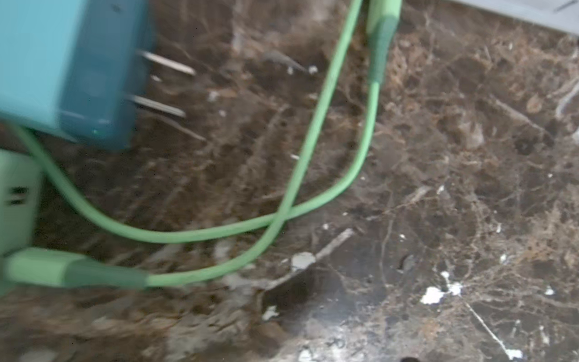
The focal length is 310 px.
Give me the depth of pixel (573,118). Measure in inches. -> 6.4
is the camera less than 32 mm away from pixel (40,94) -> no
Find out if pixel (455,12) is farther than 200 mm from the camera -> no
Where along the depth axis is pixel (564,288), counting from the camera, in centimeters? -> 16.3
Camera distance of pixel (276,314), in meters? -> 0.117
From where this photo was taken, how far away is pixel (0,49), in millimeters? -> 69
